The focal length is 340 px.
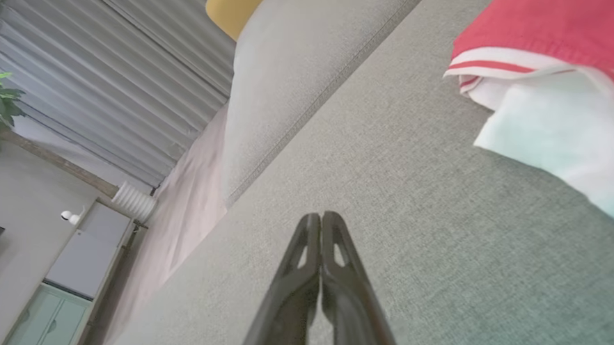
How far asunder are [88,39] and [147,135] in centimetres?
99.8

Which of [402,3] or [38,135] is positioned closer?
[402,3]

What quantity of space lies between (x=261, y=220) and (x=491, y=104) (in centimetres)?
22.0

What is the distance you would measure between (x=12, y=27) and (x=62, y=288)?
2.40 meters

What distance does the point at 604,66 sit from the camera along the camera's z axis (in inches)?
4.64

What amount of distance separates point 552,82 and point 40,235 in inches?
126.70

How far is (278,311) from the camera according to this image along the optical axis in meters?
0.07

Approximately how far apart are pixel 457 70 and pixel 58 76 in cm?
399.6

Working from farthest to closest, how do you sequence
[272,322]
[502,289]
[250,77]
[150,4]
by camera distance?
[150,4], [250,77], [502,289], [272,322]

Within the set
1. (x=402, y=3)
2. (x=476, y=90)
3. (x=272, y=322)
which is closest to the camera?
(x=272, y=322)

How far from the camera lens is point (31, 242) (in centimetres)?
245.6

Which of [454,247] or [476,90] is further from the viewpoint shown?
[476,90]

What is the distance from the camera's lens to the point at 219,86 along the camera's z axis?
141.57 inches

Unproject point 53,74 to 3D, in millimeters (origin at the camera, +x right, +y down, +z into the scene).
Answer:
(-2344, -909, 3255)

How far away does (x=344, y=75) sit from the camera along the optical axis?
1.855 ft

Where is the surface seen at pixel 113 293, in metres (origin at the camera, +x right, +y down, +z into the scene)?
(-1.484, 0.934, 2.606)

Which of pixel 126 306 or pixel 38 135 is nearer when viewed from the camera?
pixel 126 306

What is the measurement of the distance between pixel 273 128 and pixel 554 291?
0.53 meters

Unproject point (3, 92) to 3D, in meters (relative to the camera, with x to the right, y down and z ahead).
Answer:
(-2.430, -0.644, 2.789)

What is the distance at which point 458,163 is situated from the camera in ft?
0.60

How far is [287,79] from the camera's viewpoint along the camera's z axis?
66.3cm

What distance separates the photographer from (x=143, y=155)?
3789mm

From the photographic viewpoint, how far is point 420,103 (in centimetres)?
24.2
